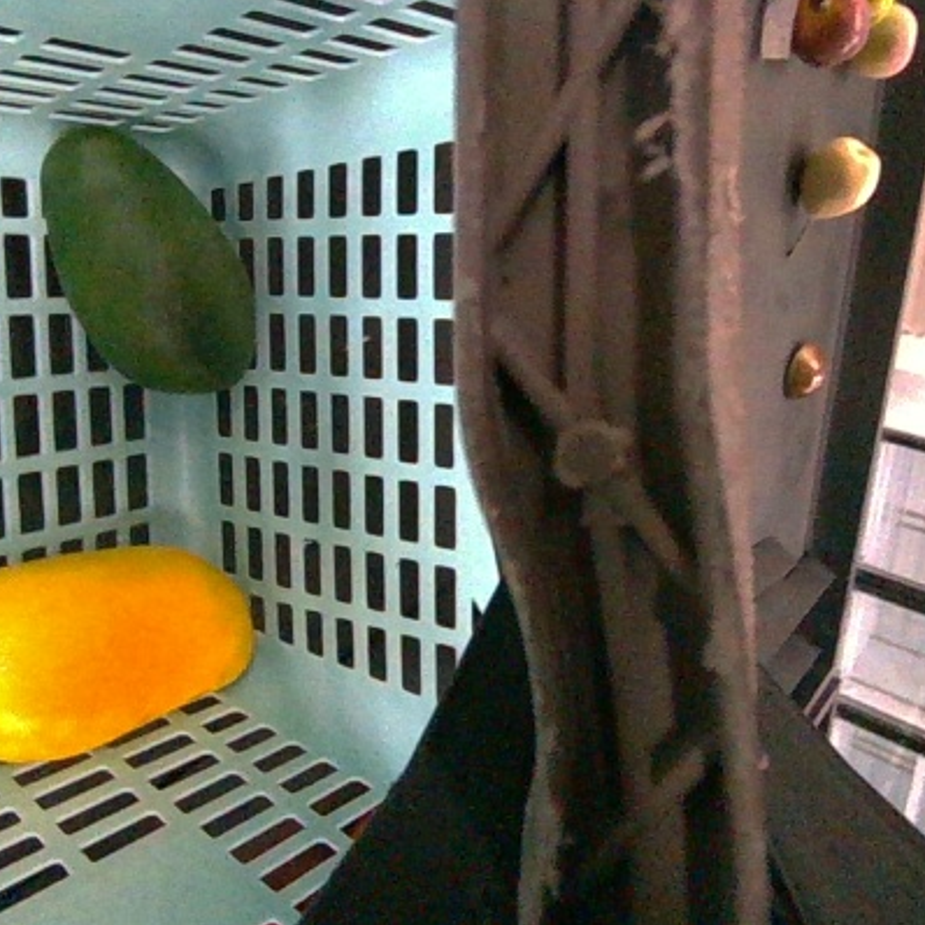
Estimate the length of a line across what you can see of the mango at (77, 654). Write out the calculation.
True span: about 6.5 cm
Edge pixels: (57, 558), (97, 749)
Span in pixels = sqrt((97 - 57)^2 + (749 - 558)^2) = 195 px
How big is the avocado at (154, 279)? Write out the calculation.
True span: about 9.8 cm
Edge pixels: (87, 127), (206, 394)
Span in pixels = sqrt((206 - 87)^2 + (394 - 127)^2) = 292 px
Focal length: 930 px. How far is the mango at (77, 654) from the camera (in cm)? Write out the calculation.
Depth = focal length * true span / span in pixels = 930 * 6.5 / 195 = 31.0 cm
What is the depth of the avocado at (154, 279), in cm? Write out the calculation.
Depth = focal length * true span / span in pixels = 930 * 9.8 / 292 = 31.2 cm
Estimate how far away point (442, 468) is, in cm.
30.0
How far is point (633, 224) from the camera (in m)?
0.073
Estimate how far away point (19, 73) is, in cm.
25.9
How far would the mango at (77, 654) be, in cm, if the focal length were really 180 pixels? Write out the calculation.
Depth = focal length * true span / span in pixels = 180 * 6.5 / 195 = 6.0 cm
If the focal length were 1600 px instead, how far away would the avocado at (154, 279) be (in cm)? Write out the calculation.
Depth = focal length * true span / span in pixels = 1600 * 9.8 / 292 = 53.7 cm
